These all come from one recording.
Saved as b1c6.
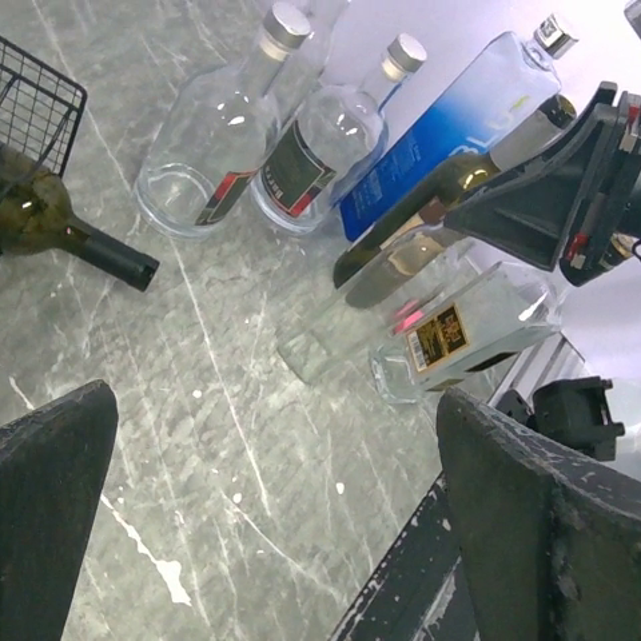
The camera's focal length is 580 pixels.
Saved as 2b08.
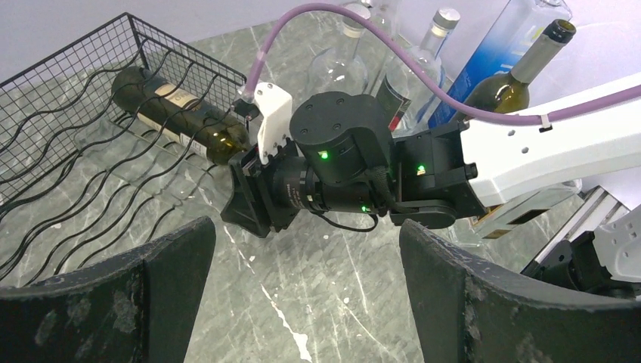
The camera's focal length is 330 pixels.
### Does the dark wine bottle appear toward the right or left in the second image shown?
left

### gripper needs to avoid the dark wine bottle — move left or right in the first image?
left

